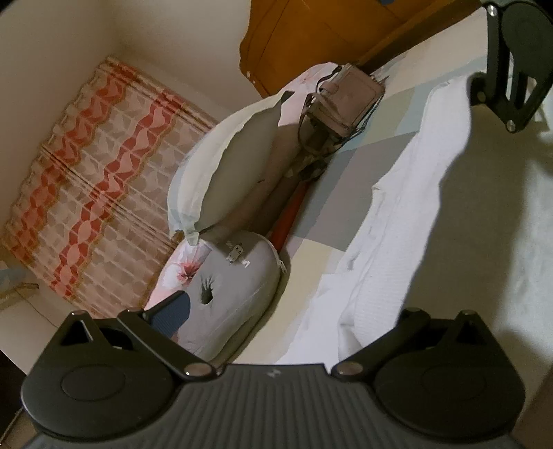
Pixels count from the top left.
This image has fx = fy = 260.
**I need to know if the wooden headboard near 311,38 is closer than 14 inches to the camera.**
no

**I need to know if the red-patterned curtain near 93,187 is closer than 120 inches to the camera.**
yes

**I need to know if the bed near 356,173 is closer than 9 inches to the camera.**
no

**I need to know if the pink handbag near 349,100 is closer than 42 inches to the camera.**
yes

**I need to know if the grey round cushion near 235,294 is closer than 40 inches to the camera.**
yes

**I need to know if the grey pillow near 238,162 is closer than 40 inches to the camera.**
yes

